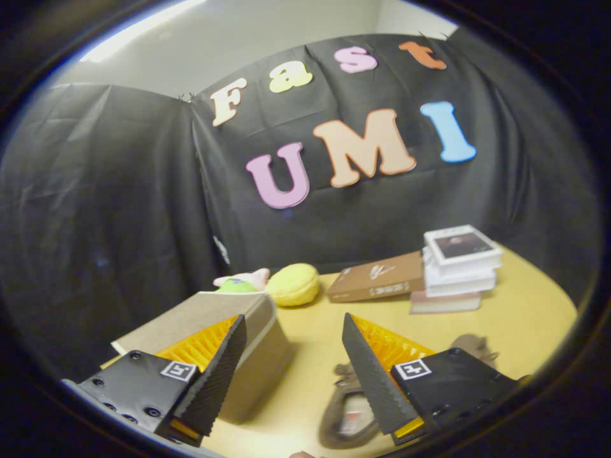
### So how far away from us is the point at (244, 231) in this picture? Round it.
42 inches

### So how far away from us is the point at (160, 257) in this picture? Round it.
28 inches

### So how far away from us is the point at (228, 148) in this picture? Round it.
39 inches

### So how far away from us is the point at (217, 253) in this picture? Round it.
41 inches

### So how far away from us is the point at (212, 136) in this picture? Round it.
40 inches

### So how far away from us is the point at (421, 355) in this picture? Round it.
3 inches

